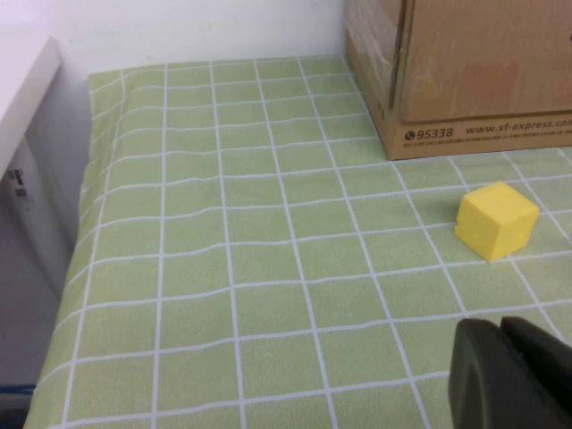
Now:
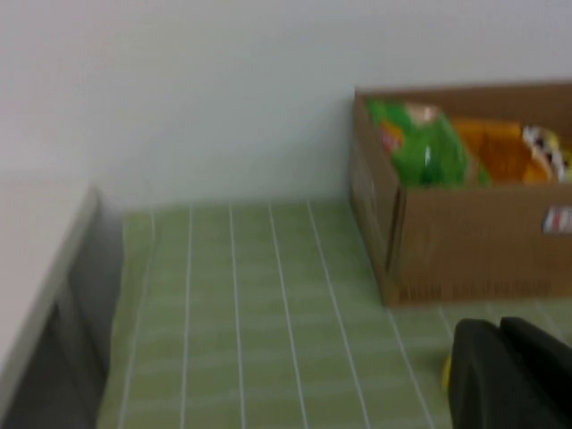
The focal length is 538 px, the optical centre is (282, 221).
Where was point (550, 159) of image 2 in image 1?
out of view
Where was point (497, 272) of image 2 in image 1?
[519, 107]
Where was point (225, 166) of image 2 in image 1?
[202, 14]
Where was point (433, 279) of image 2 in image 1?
[445, 117]
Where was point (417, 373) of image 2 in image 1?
[426, 219]
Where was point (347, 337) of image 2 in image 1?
[346, 187]
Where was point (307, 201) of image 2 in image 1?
[298, 58]
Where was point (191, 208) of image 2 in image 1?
[166, 67]
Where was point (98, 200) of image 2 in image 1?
[61, 61]
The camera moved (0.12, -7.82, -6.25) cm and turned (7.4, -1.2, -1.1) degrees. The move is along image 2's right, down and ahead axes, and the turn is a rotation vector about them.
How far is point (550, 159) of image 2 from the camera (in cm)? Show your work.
In image 1: out of view, so can't triangulate
Depth ≈ 50.5 cm
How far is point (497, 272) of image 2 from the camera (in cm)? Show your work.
In image 1: (519, 107)
Lens distortion: small
Corrected for the turn = (519, 107) rotated by (-7.4, 1.2, 1.1) degrees = (530, 182)
Disparity in y = 182 - 272 = -90 px
Pixels from centre = 182 - 221 = -39 px
Depth = (focal length · move down - pixels from centre · move ahead) / disparity = (538 · (-7.82) - (-39) · (-6.25)) / (-90) = (-4207.16 - 243.75) / (-90) = -4450.91 / (-90) = 49.5 cm
